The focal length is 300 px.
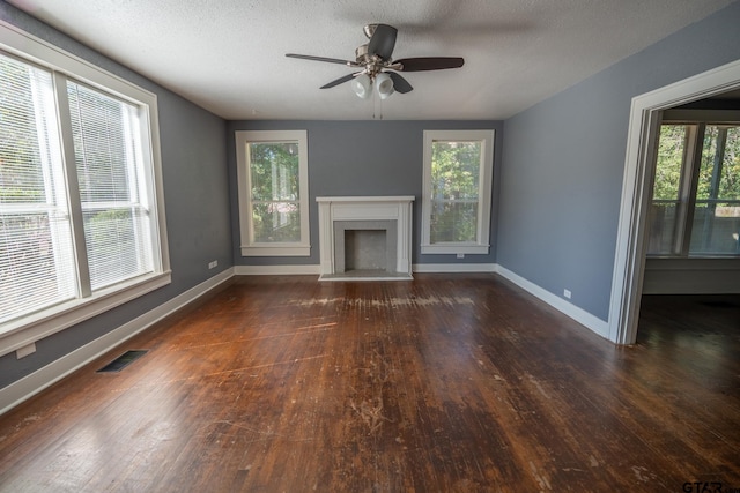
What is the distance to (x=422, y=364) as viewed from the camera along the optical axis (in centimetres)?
247

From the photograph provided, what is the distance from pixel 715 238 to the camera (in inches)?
163

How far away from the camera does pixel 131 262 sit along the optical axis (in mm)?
3082

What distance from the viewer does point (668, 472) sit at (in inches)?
58.0

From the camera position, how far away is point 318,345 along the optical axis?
2.79 meters

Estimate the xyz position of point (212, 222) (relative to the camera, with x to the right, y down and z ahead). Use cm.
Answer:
(-239, -37, 457)

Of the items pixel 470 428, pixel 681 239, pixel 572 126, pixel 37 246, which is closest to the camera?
pixel 470 428

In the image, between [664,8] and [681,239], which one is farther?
[681,239]

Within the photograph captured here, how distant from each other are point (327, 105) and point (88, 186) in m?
2.82

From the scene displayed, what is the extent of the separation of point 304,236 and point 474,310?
310cm

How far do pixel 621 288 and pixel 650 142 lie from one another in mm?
1290

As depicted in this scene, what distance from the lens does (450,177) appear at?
5.29 metres

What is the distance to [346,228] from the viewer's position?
5266 millimetres

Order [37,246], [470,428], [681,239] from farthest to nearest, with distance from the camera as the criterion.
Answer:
[681,239] → [37,246] → [470,428]

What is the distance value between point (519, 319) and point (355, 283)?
8.01 ft

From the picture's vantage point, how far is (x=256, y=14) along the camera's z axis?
208 cm

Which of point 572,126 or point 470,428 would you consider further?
point 572,126

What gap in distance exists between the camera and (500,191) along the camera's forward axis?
527 centimetres

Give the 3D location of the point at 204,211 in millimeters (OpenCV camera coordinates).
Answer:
(-2378, -497, 4328)

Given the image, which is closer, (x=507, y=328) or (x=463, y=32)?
(x=463, y=32)

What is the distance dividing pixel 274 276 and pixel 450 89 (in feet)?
13.0

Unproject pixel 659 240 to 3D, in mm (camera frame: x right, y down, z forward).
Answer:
(3982, -79, 4152)

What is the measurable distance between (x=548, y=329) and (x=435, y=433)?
2042 mm
